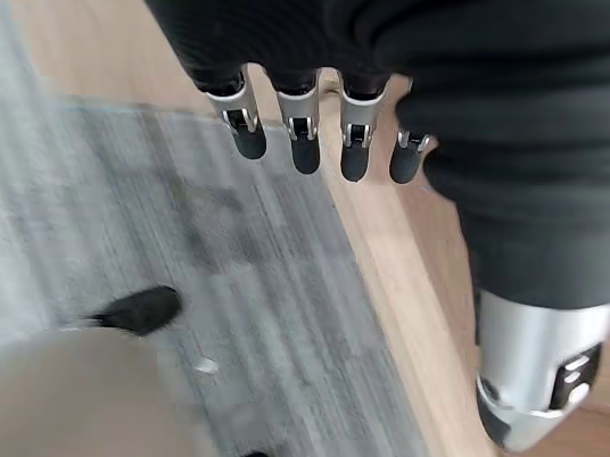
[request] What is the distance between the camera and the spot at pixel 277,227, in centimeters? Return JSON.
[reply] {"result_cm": 68.5}
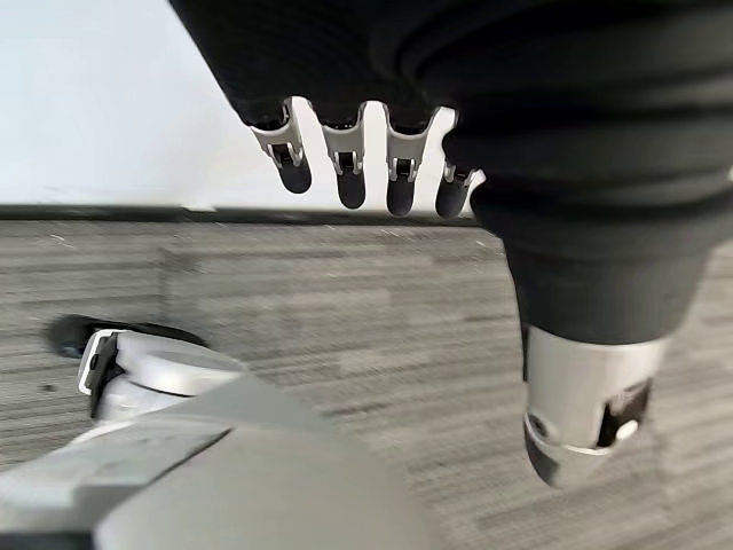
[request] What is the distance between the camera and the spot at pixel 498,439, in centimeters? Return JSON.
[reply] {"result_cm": 66.3}
